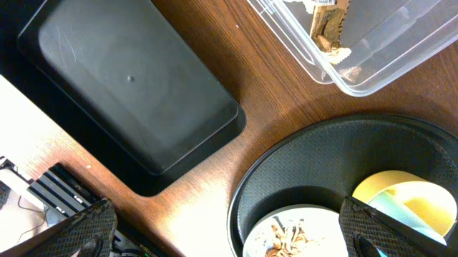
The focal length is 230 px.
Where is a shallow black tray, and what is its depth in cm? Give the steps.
Location: (109, 51)
Opposite edges: (66, 130), (179, 35)
Size in the image = sqrt((179 - 66)**2 + (130 - 35)**2) = 148 px
Real size ~ 18.4 cm
Distance = focal length * real size / size in the image = 230 * 18.4 / 148 = 28.6 cm
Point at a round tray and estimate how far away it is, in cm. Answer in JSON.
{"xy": [310, 170], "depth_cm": 33.1}
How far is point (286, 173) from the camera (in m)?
0.335
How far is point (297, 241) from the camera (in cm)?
36.2
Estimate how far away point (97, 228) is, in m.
0.082
